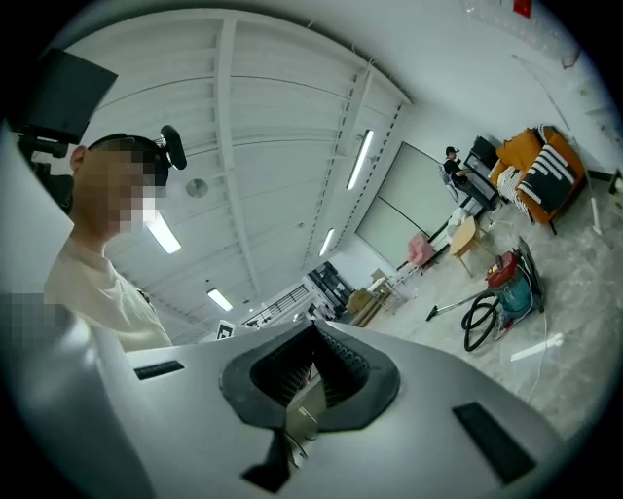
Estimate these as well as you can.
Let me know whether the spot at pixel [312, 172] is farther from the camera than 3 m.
No
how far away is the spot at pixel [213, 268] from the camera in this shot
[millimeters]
Looks like 2382 mm.
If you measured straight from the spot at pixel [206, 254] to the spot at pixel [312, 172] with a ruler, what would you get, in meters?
Looks like 2.254 m.
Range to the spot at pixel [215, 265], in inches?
Close to 92.9 in.
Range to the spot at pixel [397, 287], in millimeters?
That's 4448 mm.
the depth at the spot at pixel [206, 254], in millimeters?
About 2081 mm.
